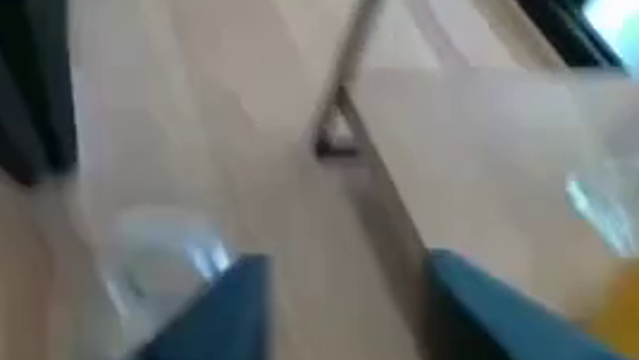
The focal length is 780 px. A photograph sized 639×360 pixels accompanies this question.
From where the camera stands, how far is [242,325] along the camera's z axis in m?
0.080

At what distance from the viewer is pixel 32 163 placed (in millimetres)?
208

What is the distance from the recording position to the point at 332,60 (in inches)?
17.45

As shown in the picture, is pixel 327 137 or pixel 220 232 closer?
pixel 220 232

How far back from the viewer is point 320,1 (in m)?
0.481

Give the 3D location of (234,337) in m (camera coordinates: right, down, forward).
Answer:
(-0.009, 0.015, 0.077)

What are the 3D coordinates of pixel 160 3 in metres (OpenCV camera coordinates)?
(-0.091, -0.101, 0.435)

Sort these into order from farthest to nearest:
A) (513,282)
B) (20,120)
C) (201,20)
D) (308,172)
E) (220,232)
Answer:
(201,20) > (308,172) > (220,232) > (513,282) > (20,120)

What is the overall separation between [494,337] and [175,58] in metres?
0.351

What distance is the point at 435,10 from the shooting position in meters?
0.513

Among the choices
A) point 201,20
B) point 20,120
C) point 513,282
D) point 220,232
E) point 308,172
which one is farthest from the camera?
point 201,20

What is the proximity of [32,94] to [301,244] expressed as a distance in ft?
0.527

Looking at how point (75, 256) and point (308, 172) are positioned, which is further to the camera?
point (308, 172)

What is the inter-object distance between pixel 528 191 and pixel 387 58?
0.484 feet

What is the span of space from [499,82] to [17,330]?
254 millimetres

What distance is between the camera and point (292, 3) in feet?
1.544

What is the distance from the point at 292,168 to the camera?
1.242ft

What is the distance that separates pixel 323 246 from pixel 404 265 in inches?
1.51

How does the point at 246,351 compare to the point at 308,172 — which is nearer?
the point at 246,351

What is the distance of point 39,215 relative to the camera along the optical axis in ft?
1.039

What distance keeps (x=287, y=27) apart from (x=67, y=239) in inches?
7.86

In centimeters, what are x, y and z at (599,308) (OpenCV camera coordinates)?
(8.5, 3.9, 24.2)

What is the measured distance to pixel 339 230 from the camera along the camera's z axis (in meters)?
0.360
